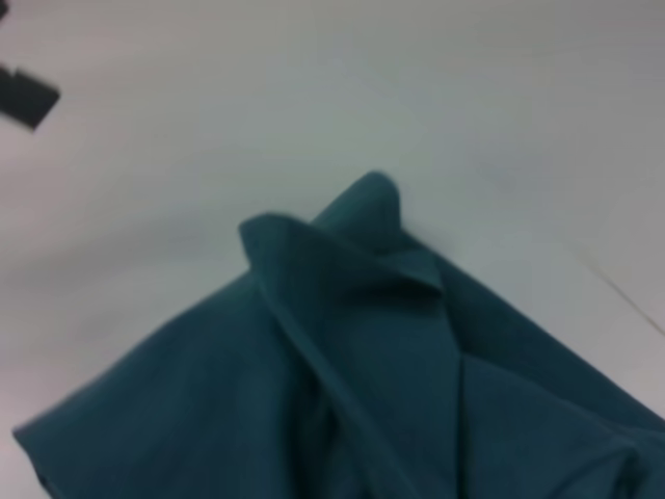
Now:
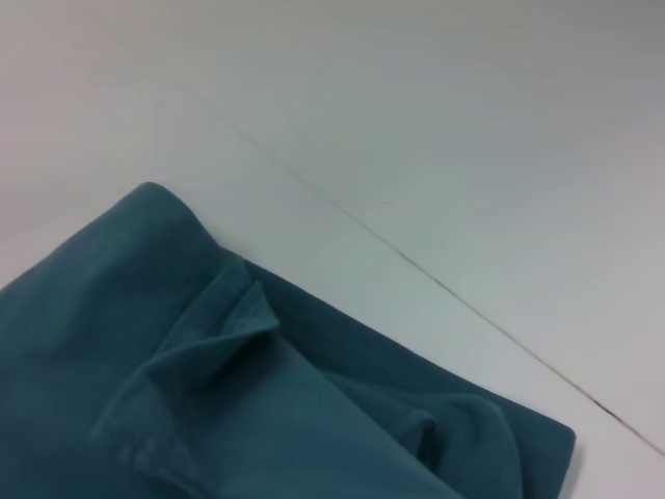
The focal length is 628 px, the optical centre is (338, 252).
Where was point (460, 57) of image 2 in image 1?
out of view
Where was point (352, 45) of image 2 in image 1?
[586, 72]
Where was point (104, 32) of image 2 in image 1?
[353, 50]
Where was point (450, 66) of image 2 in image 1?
out of view
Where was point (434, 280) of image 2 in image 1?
[650, 319]
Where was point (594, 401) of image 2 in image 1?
out of view
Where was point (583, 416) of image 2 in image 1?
out of view
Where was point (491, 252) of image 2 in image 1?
out of view
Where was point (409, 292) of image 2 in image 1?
[622, 327]
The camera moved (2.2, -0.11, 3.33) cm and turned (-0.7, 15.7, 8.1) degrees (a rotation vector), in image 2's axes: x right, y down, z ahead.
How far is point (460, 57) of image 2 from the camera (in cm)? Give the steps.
Match in image 1: out of view, so can't triangulate
Depth by eye ≈ 57.8 cm
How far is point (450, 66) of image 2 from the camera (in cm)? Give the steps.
Match in image 1: out of view, so can't triangulate
Depth by eye ≈ 56.4 cm
